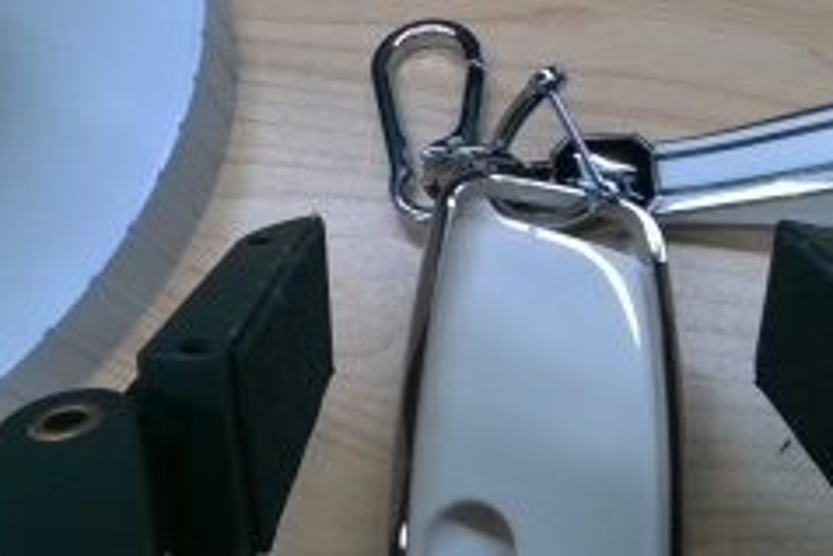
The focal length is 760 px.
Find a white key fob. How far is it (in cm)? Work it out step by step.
Position in the image: (533, 543)
Endpoints: (404, 416), (673, 416)
Size in the image = 673 − 404 = 269 px
True size ≈ 3.8 cm
Distance from the camera = focal length × true size ÷ size in the image = 760 × 3.8 ÷ 269 = 10.7 cm
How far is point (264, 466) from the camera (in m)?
0.073
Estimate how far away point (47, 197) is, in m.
0.128
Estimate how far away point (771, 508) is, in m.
0.115
